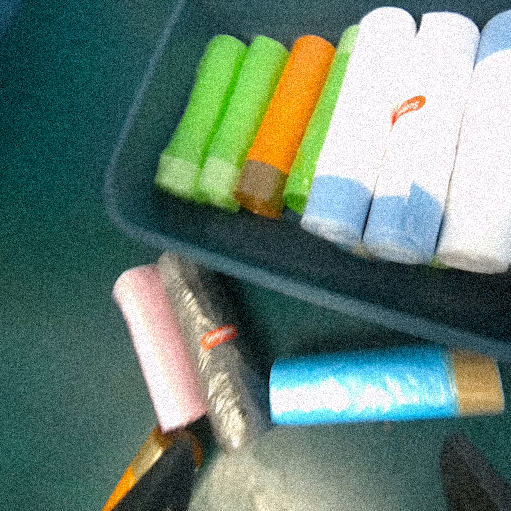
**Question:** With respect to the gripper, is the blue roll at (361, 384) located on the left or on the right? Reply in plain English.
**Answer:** Going by the photo, right.

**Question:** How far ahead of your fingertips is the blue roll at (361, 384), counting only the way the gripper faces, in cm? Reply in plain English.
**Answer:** About 10.2 centimeters, forward only.

